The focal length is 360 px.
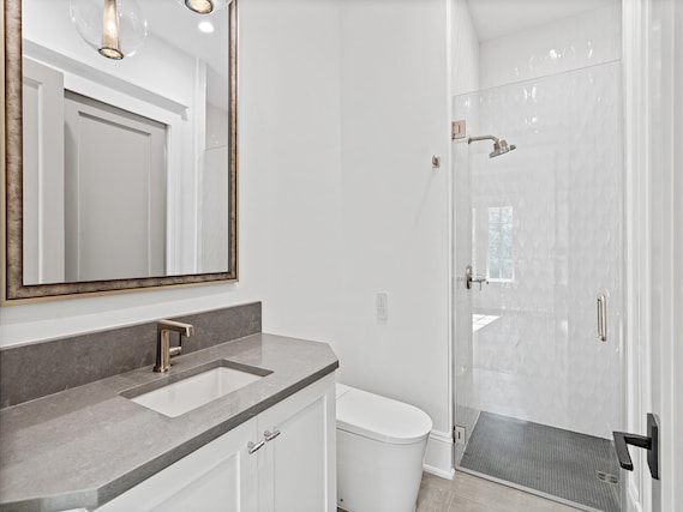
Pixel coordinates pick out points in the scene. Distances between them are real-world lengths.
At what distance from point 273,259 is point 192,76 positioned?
2.95 ft

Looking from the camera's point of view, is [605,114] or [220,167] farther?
[605,114]

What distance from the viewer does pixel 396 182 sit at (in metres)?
2.25

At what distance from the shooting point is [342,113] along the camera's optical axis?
2429 millimetres

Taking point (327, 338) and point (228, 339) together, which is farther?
point (327, 338)

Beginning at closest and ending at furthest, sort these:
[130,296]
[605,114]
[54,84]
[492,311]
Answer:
[54,84] < [130,296] < [605,114] < [492,311]

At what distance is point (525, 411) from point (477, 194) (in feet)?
4.78

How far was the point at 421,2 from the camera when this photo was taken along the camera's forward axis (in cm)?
213

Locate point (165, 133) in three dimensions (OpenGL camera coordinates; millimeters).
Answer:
(-672, 465, -1352)

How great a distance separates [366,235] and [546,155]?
3.99 feet

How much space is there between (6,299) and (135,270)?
375 millimetres

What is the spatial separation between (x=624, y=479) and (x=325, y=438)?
1.51 meters

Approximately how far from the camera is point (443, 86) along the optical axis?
208 cm

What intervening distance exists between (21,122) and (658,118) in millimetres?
1470

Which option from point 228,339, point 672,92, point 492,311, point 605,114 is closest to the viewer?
point 672,92

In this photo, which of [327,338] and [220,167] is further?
[327,338]

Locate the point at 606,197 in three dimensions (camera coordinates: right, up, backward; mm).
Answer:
(1479, 329, -2103)

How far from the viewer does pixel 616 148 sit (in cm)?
203

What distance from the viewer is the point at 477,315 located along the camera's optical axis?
96.1 inches

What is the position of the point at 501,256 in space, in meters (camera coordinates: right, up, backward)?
(1.02, 0.00, -2.39)

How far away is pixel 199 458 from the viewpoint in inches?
31.6

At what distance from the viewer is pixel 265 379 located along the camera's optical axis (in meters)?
1.12

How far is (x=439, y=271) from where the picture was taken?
212 cm
